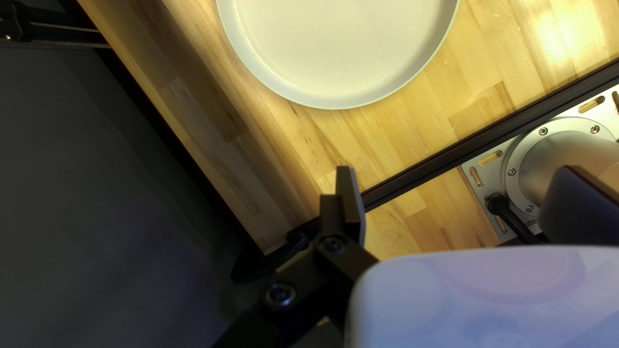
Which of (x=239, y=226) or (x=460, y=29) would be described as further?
(x=239, y=226)

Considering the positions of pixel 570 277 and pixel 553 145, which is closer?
pixel 570 277

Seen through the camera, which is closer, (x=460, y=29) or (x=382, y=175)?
(x=460, y=29)

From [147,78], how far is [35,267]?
230 millimetres

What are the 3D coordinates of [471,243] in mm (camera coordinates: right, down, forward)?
(213, 80, 454)

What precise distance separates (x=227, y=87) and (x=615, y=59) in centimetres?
43.0

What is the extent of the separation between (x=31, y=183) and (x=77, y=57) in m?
0.226

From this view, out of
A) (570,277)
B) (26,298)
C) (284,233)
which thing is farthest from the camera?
(284,233)

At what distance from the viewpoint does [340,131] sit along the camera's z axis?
41.6cm

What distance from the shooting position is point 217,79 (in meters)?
0.404

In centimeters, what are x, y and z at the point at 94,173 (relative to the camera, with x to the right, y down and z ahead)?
(-26.0, -1.1, 41.5)

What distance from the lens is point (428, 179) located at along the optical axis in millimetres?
423

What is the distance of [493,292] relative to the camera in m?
0.069

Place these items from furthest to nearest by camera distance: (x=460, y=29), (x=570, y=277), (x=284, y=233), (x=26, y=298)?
(x=284, y=233) > (x=460, y=29) > (x=26, y=298) > (x=570, y=277)

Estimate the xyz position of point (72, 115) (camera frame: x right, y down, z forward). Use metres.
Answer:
(-0.301, -0.086, 0.435)

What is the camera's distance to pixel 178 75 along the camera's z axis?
406 mm

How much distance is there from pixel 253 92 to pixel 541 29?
0.320m

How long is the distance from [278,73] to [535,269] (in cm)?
36.0

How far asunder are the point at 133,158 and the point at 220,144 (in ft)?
0.460

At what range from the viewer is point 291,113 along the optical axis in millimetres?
412

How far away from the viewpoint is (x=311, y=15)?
372mm

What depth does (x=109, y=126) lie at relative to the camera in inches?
18.55

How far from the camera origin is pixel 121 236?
15.70 inches
